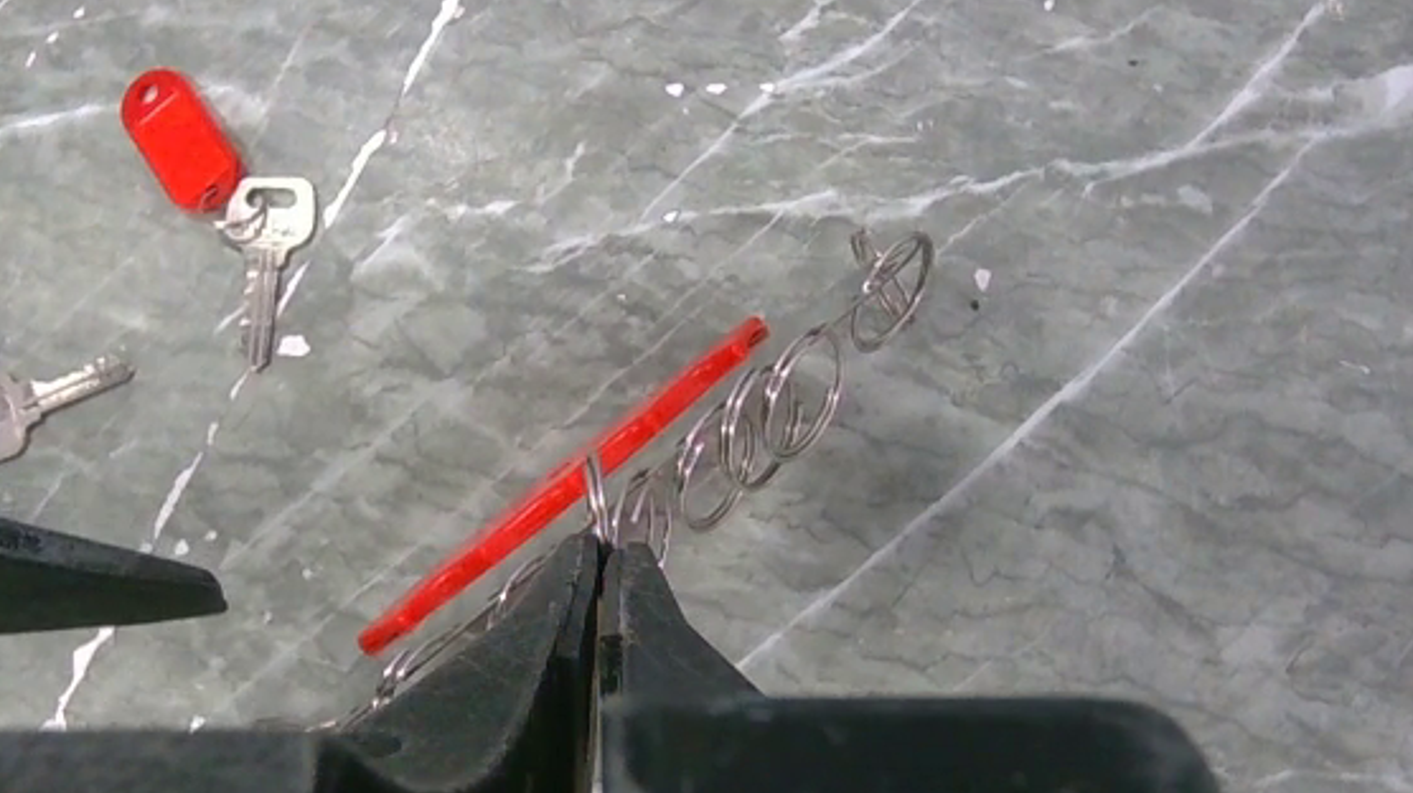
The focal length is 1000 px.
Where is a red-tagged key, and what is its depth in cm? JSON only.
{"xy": [189, 153], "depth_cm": 27.3}
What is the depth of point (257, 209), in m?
0.271
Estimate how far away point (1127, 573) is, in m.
0.229
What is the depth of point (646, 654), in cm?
9.7
